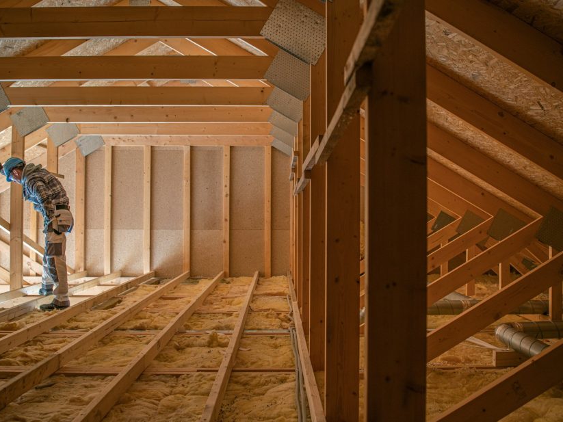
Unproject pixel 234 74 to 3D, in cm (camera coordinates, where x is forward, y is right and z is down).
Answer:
(358, -41, -119)

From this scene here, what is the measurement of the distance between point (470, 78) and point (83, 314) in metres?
3.82

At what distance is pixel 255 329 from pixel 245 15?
2486 mm

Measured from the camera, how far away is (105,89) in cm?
439

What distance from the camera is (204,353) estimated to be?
2.94 meters

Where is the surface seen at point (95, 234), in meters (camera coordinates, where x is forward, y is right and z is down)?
(7.02, -3.15, 0.40)

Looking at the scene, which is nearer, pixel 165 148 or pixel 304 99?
pixel 304 99

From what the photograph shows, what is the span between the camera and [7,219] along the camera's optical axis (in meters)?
7.01

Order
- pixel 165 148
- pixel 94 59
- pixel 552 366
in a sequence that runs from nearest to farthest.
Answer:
pixel 552 366
pixel 94 59
pixel 165 148

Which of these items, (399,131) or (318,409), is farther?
(318,409)

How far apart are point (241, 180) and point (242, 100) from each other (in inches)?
108

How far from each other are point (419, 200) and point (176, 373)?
2166mm

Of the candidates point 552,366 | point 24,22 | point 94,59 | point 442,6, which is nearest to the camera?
point 552,366

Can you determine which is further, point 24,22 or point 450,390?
point 24,22

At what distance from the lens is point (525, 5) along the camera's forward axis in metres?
1.72

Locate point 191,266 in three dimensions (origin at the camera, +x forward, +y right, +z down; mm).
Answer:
(7000, -1519, 941)

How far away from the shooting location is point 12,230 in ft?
15.7

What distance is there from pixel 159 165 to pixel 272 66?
14.3 feet

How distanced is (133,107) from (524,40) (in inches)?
186

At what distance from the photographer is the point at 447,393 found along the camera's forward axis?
7.59ft

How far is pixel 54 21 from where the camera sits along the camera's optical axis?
9.31 ft

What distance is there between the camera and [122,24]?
2850mm

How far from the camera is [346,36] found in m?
1.68
